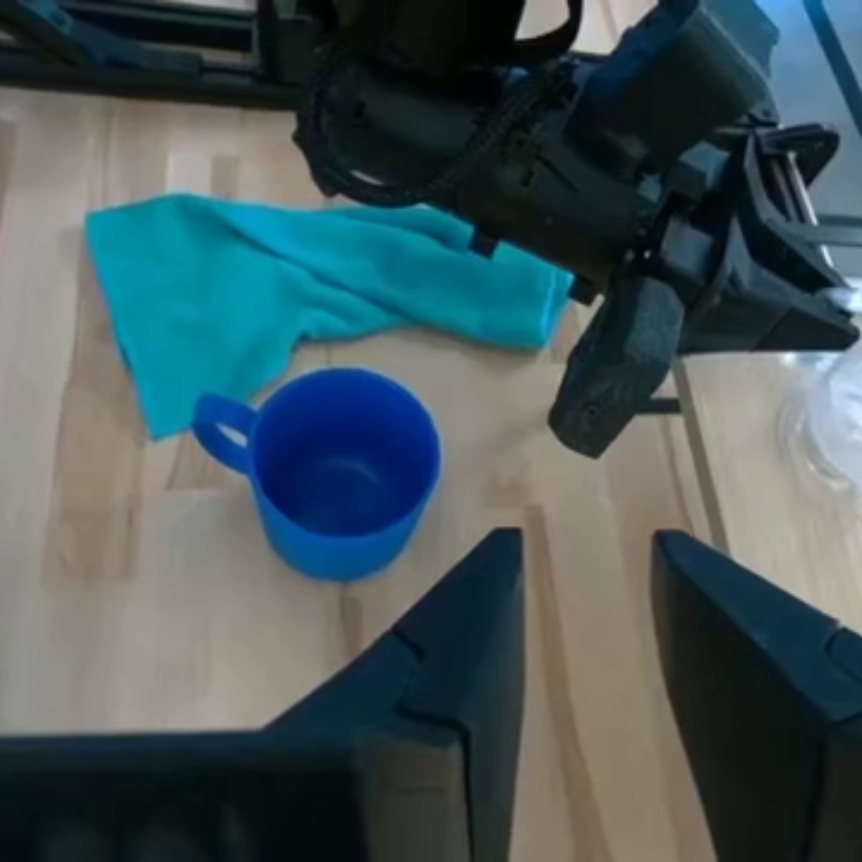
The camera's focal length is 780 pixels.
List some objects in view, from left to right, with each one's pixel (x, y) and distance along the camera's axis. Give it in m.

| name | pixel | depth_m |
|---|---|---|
| teal cloth | [204, 295] | 0.450 |
| blue mug | [341, 465] | 0.427 |

